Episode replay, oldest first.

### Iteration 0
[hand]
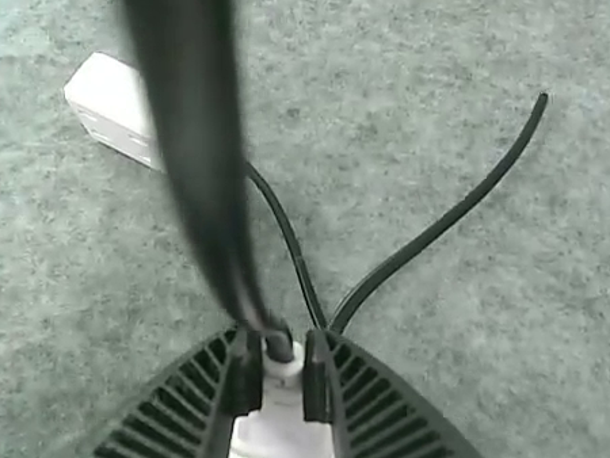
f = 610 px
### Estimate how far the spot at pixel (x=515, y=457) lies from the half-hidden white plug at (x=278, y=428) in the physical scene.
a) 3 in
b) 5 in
a) 3 in

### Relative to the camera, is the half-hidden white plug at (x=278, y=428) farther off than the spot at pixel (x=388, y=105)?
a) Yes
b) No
b) No


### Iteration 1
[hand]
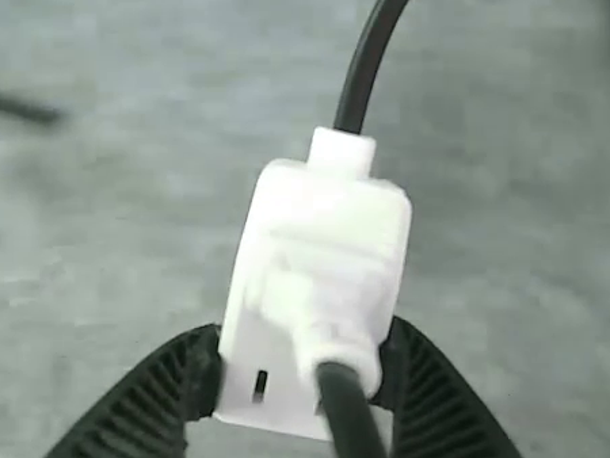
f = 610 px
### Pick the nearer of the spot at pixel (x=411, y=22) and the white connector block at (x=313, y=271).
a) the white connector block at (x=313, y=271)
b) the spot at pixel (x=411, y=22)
a) the white connector block at (x=313, y=271)

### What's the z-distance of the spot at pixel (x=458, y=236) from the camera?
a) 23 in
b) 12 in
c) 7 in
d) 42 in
c) 7 in

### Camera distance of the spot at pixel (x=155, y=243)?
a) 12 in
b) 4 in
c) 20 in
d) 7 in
d) 7 in


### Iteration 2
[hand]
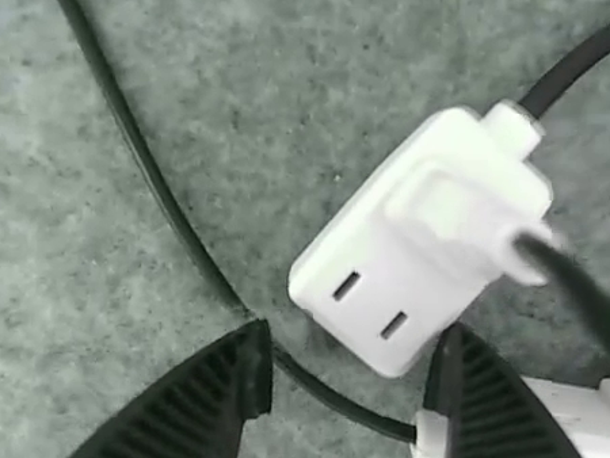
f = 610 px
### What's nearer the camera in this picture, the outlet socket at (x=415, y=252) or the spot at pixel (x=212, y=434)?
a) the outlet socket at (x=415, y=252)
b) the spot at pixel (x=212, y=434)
b) the spot at pixel (x=212, y=434)

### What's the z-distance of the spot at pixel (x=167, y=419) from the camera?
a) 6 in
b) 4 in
b) 4 in

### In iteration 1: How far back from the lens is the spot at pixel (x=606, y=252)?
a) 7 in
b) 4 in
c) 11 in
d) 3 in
a) 7 in

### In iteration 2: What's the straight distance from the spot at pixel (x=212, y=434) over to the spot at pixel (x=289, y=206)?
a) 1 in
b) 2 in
b) 2 in

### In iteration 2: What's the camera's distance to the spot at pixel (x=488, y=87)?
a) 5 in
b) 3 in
a) 5 in

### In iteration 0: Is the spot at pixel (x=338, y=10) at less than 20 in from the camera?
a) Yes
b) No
a) Yes

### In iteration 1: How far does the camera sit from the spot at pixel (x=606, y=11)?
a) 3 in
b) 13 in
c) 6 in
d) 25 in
c) 6 in

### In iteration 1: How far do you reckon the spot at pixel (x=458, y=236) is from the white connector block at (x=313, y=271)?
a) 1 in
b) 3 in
b) 3 in

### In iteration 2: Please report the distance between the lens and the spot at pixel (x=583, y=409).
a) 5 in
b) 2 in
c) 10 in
a) 5 in

